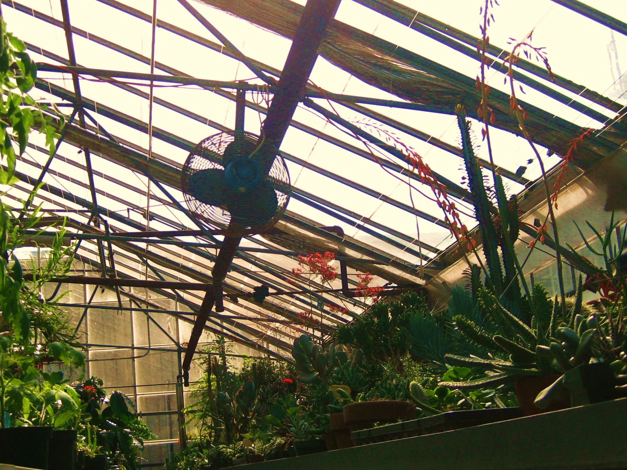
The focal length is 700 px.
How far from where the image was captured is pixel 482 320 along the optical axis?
7.68 feet

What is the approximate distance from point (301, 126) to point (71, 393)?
3.86 m

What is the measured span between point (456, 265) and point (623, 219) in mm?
2714

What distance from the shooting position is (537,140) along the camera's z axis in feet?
15.3

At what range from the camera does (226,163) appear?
4252 millimetres

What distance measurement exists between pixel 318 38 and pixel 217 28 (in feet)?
5.81

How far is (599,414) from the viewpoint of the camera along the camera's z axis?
57 cm

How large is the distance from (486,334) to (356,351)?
6.13 feet

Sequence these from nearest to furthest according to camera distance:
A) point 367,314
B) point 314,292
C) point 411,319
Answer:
point 411,319 → point 367,314 → point 314,292

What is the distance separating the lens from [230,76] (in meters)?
5.82

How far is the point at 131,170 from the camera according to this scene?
326 inches

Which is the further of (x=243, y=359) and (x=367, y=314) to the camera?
(x=243, y=359)

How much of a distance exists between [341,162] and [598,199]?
2.34 m

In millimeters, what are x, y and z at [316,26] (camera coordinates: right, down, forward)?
(18, -1094, 3719)

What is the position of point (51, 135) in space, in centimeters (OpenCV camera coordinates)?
(-53, -20, 143)

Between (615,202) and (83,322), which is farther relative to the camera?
(83,322)

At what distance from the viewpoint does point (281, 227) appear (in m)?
7.91

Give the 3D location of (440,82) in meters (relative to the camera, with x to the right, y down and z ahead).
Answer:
(0.82, -0.98, 4.58)

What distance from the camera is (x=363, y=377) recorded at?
3.09 metres

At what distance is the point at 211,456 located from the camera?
20.1 feet

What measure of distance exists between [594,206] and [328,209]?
9.78 ft

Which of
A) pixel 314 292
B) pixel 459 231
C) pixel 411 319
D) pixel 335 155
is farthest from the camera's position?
pixel 314 292

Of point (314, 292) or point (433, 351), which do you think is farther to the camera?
point (314, 292)
